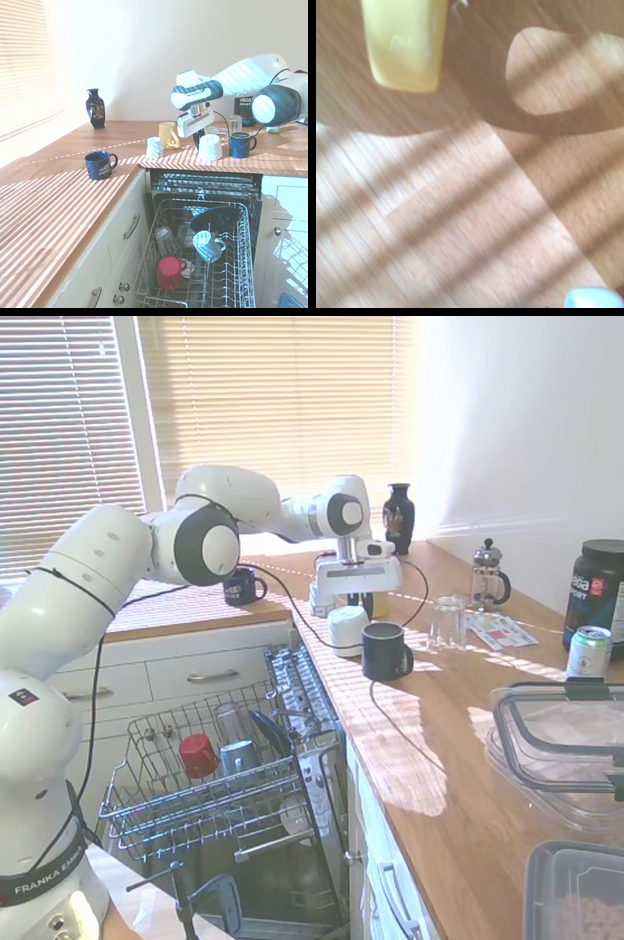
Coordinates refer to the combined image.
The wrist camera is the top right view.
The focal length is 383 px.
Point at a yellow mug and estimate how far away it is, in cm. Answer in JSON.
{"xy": [404, 45], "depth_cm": 9.5}
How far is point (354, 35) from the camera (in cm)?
13.6
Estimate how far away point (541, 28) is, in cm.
14.8
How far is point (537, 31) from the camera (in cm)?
14.7
